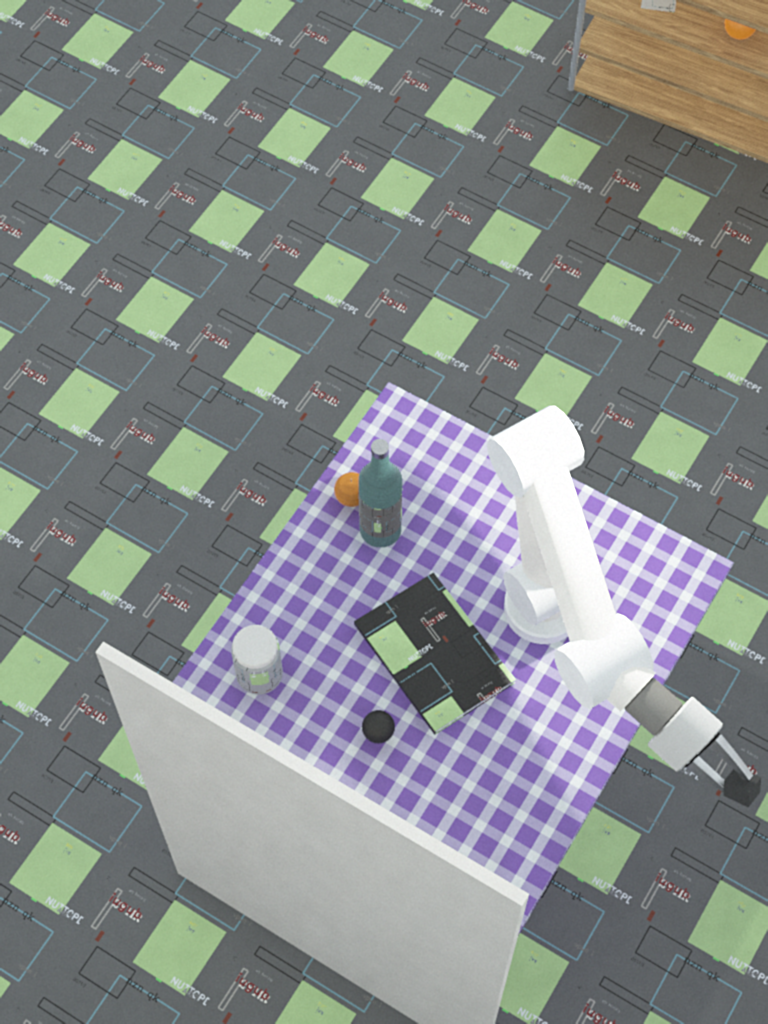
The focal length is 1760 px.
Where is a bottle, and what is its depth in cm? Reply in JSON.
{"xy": [380, 498], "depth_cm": 301.1}
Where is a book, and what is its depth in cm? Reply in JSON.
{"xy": [434, 653], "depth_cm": 306.3}
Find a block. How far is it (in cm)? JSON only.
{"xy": [741, 788], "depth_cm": 264.2}
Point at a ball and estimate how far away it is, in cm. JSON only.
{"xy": [378, 726], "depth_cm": 295.9}
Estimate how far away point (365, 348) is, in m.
4.366
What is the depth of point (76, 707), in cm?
392.7
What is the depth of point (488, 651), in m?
3.064
